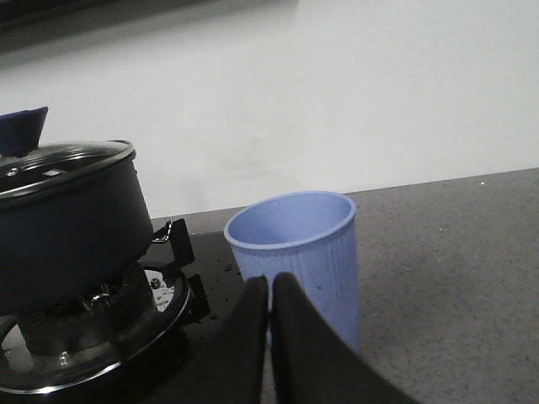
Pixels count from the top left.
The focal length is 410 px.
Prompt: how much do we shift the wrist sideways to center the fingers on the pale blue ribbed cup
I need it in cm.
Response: Right by 1.3 cm.

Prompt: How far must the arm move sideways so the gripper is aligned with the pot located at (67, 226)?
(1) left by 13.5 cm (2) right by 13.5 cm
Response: 1

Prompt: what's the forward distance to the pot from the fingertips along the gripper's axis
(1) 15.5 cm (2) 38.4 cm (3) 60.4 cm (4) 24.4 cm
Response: 1

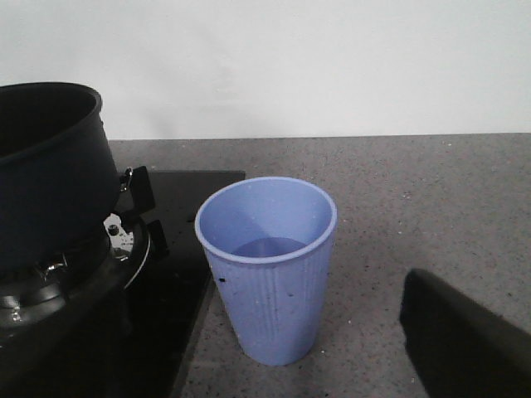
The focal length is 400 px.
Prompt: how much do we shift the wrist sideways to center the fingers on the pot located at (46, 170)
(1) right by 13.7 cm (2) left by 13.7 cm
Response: 2

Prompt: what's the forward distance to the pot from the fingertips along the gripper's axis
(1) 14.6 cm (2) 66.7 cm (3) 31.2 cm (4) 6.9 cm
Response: 1

